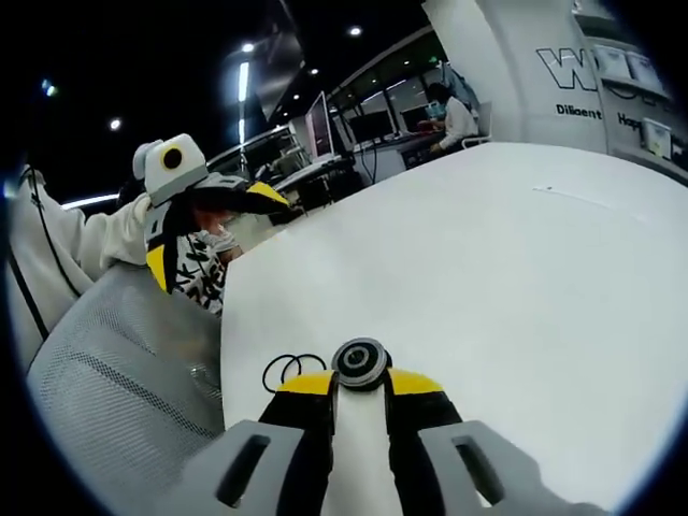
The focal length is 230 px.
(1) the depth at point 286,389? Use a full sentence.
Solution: Point 286,389 sits 0.082 meters from the camera.
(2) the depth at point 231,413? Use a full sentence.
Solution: Point 231,413 sits 0.158 meters from the camera.
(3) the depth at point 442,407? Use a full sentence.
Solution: Point 442,407 sits 0.066 meters from the camera.
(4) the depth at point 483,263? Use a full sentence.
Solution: Point 483,263 sits 0.216 meters from the camera.
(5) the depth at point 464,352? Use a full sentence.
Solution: Point 464,352 sits 0.146 meters from the camera.
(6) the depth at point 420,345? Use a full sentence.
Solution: Point 420,345 sits 0.167 meters from the camera.
